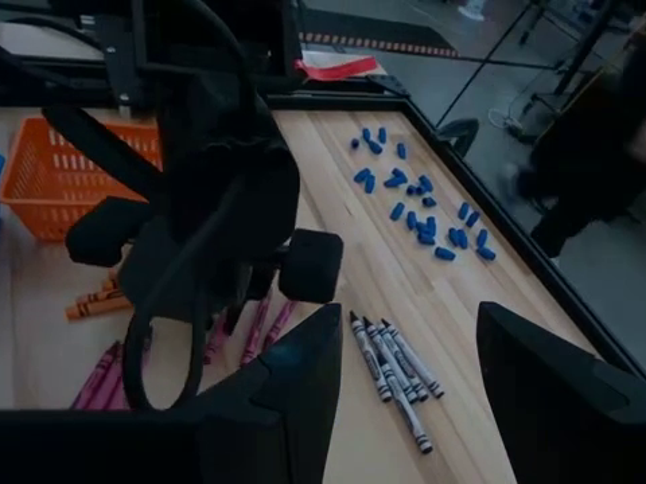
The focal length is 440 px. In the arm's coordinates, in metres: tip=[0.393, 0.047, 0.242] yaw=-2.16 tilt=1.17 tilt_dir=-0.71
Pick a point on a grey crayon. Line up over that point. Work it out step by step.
Grey crayon: at (432, 383)
Spot straight below the gripper: below the picture
Error right in the picture ≈ 0.122 m
Error up in the picture ≈ 0.129 m
Picture right, in the arm's axes = (cos(yaw), sin(yaw)) = (cos(-2.16), sin(-2.16)) = (-0.556, -0.831)
Picture up, in the arm's axes = (-sin(yaw), cos(yaw)) = (0.831, -0.556)
Move = error right * picture right + error up * picture up = 0.122 * (-0.556, -0.831) + 0.129 * (0.831, -0.556) = (0.039, -0.173) m
Goal = tip + move = (0.393, 0.047) + (0.039, -0.173) = (0.432, -0.126) m
Distance to move = sqrt(0.039^2 + (-0.173)^2) = 0.177 m
Lined up already (within 0.02 m)? 0.177 >= 0.02, so no
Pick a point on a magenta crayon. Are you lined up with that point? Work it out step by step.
Magenta crayon: at (102, 367)
Spot straight below the gripper: below the picture
Error right in the picture ≈ -0.140 m
Error up in the picture ≈ 0.096 m
Picture right, in the arm's axes = (cos(yaw), sin(yaw)) = (cos(-2.16), sin(-2.16)) = (-0.556, -0.831)
Picture up, in the arm's axes = (-sin(yaw), cos(yaw)) = (0.831, -0.556)
Move = error right * picture right + error up * picture up = -0.140 * (-0.556, -0.831) + 0.096 * (0.831, -0.556) = (0.158, 0.063) m
Goal = tip + move = (0.393, 0.047) + (0.158, 0.063) = (0.551, 0.110) m
Distance to move = sqrt(0.158^2 + 0.063^2) = 0.170 m
Lined up (within 0.02 m)? 0.170 >= 0.02, so no
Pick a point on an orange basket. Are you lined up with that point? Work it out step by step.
Orange basket: at (55, 183)
Spot straight below the gripper: below the picture
Error right in the picture ≈ -0.252 m
Error up in the picture ≈ 0.268 m
Picture right, in the arm's axes = (cos(yaw), sin(yaw)) = (cos(-2.16), sin(-2.16)) = (-0.556, -0.831)
Picture up, in the arm's axes = (-sin(yaw), cos(yaw)) = (0.831, -0.556)
Move = error right * picture right + error up * picture up = -0.252 * (-0.556, -0.831) + 0.268 * (0.831, -0.556) = (0.363, 0.060) m
Goal = tip + move = (0.393, 0.047) + (0.363, 0.060) = (0.756, 0.107) m
Distance to move = sqrt(0.363^2 + 0.060^2) = 0.368 m
Lined up (within 0.02 m)? 0.368 >= 0.02, so no
